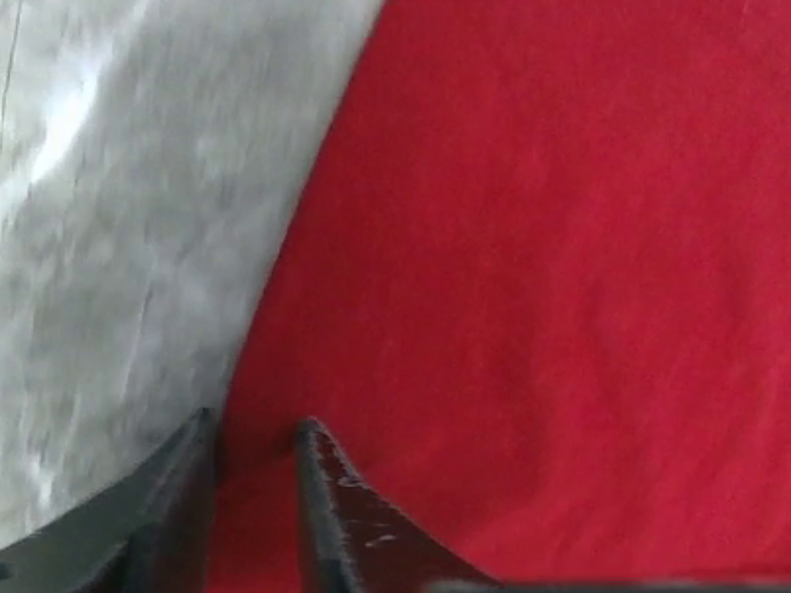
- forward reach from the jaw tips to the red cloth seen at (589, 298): 1.2 inches
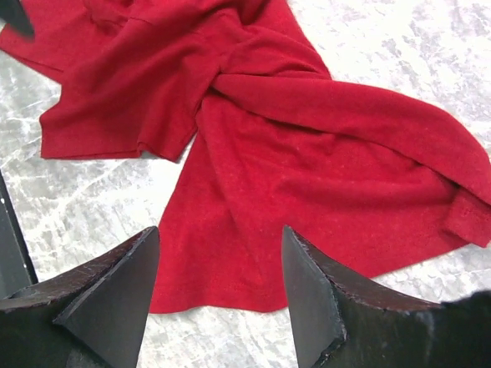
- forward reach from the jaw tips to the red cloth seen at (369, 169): 4.9 inches
